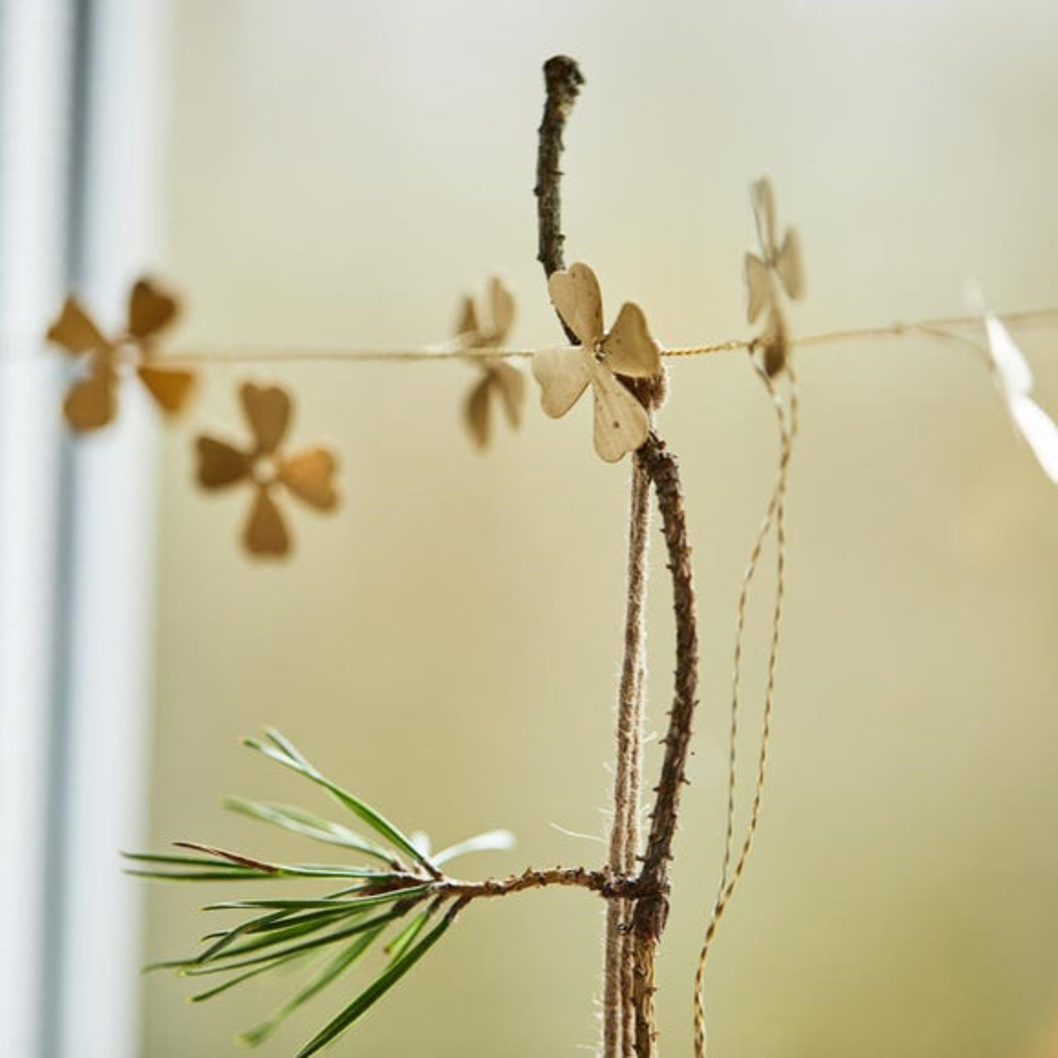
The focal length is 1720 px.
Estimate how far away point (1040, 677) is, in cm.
48.4
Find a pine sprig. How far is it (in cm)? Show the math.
Pixel: (327, 914)
Opposite edges: (148, 969), (509, 845)
Size in the image = √((509 − 148)² + (969 − 845)²) = 382 px
Real size ≈ 7.1 cm
Depth = focal length × real size ÷ size in the image = 1720 × 7.1 ÷ 382 = 32.0 cm
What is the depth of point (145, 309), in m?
0.470
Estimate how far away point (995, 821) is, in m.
0.491
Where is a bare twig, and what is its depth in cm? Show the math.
Pixel: (548, 165)
Opposite edges: (559, 55), (566, 336)
Size in the image = √((566 − 559)² + (336 − 55)²) = 281 px
Real size ≈ 5.4 cm
Depth = focal length × real size ÷ size in the image = 1720 × 5.4 ÷ 281 = 33.1 cm
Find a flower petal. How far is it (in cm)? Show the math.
Pixel: (615, 416)
Opposite edges: (602, 363), (624, 455)
Size in the image = √((624 − 602)² + (455 − 363)²) = 95 px
Real size ≈ 1.7 cm
Depth = focal length × real size ÷ size in the image = 1720 × 1.7 ÷ 95 = 30.8 cm
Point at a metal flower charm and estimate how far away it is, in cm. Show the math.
Pixel: (597, 363)
Opposite edges: (573, 265), (621, 456)
Size in the image = √((621 − 573)² + (456 − 265)²) = 197 px
Real size ≈ 3.5 cm
Depth = focal length × real size ÷ size in the image = 1720 × 3.5 ÷ 197 = 30.6 cm
